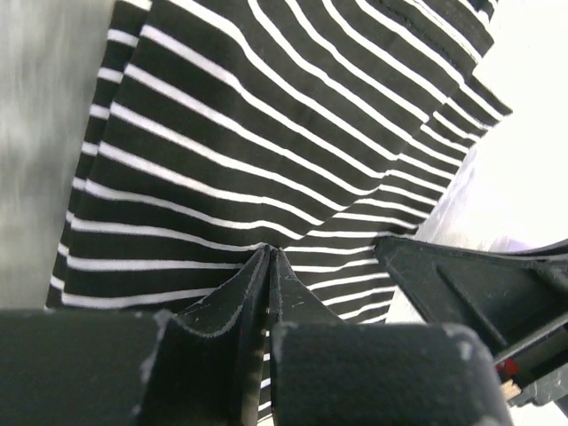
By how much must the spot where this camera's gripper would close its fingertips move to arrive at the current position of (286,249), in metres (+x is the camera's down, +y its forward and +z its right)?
(-0.001, 0.019, 0.008)

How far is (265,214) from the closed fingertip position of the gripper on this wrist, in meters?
0.02

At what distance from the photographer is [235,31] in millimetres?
104

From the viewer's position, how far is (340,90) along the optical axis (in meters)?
0.15

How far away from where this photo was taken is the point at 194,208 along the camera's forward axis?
0.12 meters

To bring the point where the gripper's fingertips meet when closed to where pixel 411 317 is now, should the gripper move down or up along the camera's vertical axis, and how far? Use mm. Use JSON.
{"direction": "down", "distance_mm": 81}

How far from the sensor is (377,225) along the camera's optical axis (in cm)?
21.0

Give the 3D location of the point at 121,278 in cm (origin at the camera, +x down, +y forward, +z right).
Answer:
(2.0, 11.1, -5.2)

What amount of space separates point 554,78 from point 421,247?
0.40 meters

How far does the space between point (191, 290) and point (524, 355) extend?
16.2 centimetres

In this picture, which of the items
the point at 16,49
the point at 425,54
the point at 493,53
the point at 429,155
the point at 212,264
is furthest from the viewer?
the point at 493,53

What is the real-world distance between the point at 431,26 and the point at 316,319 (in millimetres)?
161

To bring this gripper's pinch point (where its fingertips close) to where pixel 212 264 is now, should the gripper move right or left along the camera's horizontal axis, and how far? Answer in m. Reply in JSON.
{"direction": "left", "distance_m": 0.022}

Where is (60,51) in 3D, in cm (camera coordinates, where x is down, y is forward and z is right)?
(-3.9, 8.3, -5.4)

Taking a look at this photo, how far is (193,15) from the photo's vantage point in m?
0.09

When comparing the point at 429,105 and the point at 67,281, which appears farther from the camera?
the point at 429,105

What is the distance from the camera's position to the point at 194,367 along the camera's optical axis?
0.05 metres

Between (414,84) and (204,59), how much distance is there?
120 millimetres

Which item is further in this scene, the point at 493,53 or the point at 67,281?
the point at 493,53

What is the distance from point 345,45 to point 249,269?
0.10 m

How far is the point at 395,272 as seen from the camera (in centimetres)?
19.8

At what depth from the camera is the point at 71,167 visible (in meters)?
0.09

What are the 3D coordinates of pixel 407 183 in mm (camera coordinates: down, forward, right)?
(-20, 216, 78)

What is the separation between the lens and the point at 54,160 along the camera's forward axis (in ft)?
0.29

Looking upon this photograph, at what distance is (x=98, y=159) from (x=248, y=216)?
61mm

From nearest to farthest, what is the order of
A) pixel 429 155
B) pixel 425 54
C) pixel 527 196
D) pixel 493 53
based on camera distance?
pixel 425 54 < pixel 429 155 < pixel 493 53 < pixel 527 196

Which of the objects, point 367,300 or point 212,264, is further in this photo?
point 367,300
